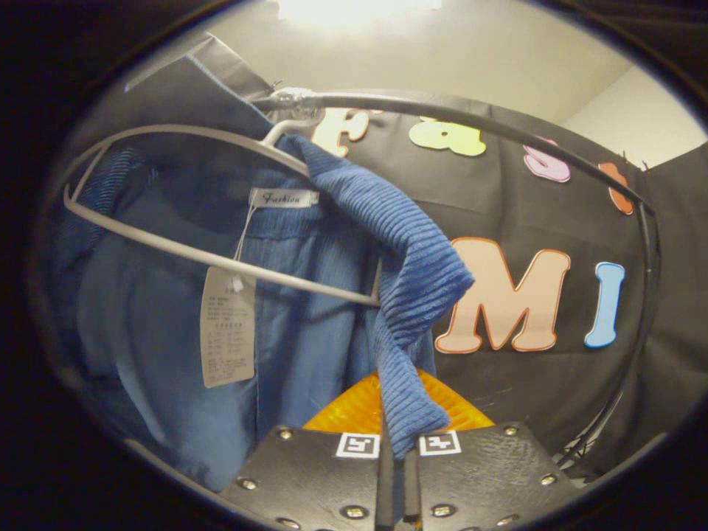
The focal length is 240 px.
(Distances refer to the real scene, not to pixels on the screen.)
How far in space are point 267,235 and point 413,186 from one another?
491 mm

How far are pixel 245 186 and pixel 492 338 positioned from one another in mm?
569

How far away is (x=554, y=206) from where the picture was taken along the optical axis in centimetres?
47.9

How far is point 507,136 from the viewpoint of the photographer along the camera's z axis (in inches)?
6.22

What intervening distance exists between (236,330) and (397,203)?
0.149 m

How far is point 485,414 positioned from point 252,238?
2.189 ft

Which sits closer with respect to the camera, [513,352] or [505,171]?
[513,352]

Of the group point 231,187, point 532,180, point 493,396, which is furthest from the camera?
point 532,180

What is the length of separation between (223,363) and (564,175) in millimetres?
964

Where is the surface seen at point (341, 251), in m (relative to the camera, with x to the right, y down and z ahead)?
(-0.010, -0.011, 0.172)

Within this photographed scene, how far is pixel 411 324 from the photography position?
121 mm

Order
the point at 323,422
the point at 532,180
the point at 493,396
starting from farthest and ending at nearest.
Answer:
the point at 532,180
the point at 493,396
the point at 323,422

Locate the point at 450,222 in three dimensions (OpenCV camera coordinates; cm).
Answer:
(22.7, -11.9, 51.8)

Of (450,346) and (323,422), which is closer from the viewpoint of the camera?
(323,422)

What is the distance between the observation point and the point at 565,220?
18.18 inches

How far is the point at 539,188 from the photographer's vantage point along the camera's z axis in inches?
19.84

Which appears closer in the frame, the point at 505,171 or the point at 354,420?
the point at 354,420

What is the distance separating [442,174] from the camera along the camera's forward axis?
0.556 m

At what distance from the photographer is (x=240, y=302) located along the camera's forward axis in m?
0.159

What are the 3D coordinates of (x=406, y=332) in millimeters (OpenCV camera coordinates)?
(28, 42, 122)

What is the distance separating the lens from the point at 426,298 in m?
0.118

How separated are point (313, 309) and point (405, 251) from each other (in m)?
0.087

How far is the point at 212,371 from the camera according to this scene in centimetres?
13.4
